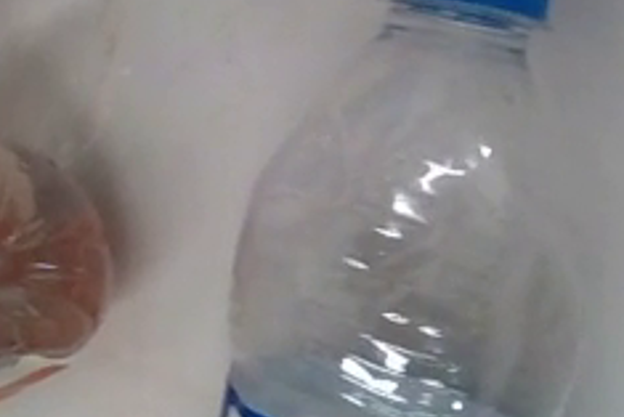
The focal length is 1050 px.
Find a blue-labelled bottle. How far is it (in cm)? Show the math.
Position in the image: (407, 328)
Endpoints: (233, 321), (571, 374)
Span in pixels = sqrt((571 - 233)^2 + (374 - 321)^2) = 342 px
True span ≈ 6.4 cm
Depth = focal length * true span / span in pixels = 1050 * 6.4 / 342 = 19.6 cm
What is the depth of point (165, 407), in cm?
25.4
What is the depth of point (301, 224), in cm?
19.9
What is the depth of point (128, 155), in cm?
26.1
